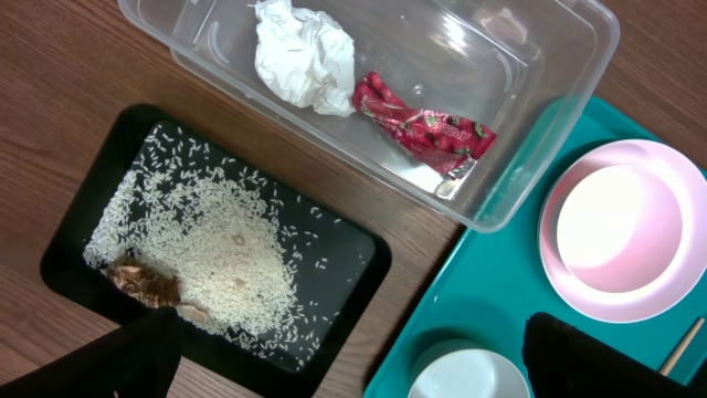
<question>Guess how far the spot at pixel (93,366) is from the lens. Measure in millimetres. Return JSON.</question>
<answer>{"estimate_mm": 64}</answer>
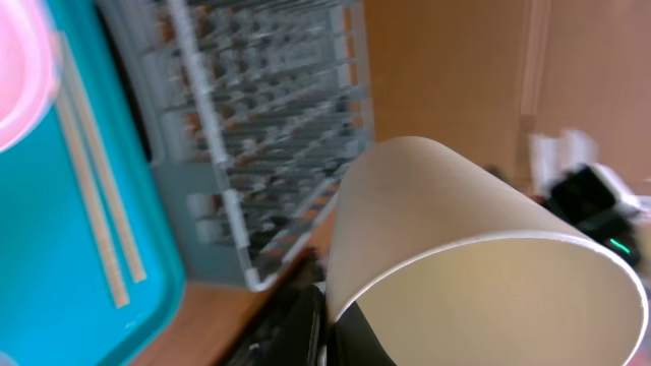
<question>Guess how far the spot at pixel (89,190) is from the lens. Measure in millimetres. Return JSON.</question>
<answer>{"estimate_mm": 295}</answer>
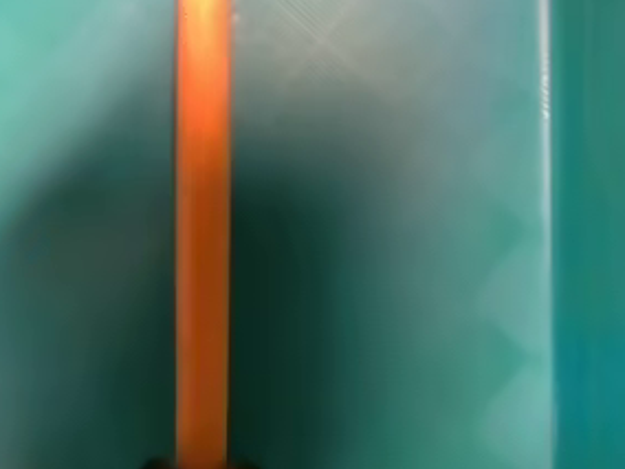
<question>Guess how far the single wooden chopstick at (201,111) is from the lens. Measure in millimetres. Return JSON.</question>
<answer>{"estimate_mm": 93}</answer>
